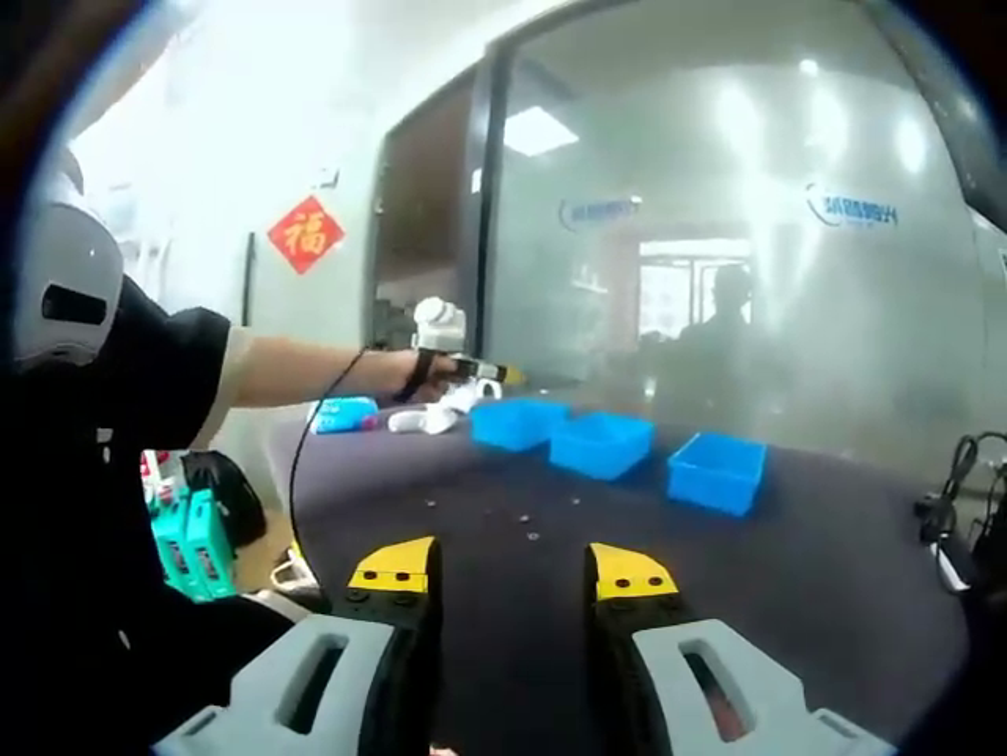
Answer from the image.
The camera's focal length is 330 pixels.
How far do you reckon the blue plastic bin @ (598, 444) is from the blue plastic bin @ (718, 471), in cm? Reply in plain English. The actual distance between the blue plastic bin @ (598, 444) and the blue plastic bin @ (718, 471) is close to 16.5 cm.
